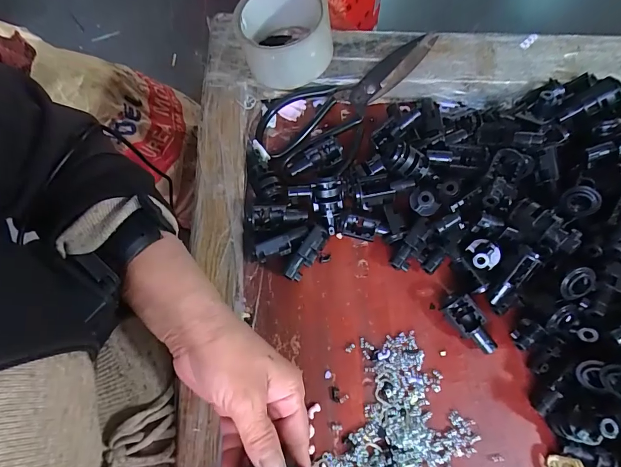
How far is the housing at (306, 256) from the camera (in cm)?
32.1
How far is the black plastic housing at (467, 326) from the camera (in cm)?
31.7
